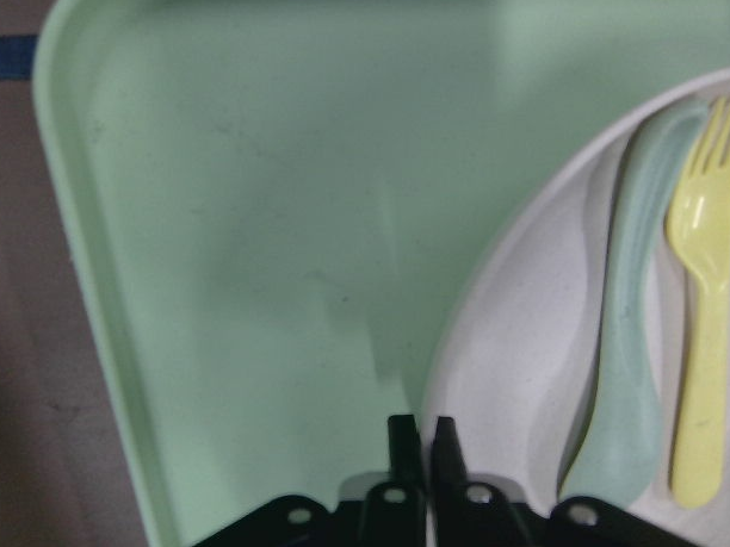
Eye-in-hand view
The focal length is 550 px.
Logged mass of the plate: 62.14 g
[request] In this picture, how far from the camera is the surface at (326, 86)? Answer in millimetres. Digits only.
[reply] 148
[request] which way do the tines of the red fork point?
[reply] Up, but the fork is yellow.
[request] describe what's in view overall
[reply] A pale green tray with a raised rim sits on a brownish surface, and a whitish plate is on the right side of it. A yellow fork and a blue-green utensil handle lie on the plate. The black gripper fingers are at the bottom, on either side of the plate's rim.
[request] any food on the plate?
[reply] No, there's no food visible on the plate.
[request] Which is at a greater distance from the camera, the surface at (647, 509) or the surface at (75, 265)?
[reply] surface at (647, 509)
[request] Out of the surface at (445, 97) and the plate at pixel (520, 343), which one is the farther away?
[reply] plate at pixel (520, 343)
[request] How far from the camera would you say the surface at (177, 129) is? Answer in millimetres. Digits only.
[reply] 139
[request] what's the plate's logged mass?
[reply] The plate's logged mass is 62.14 g.
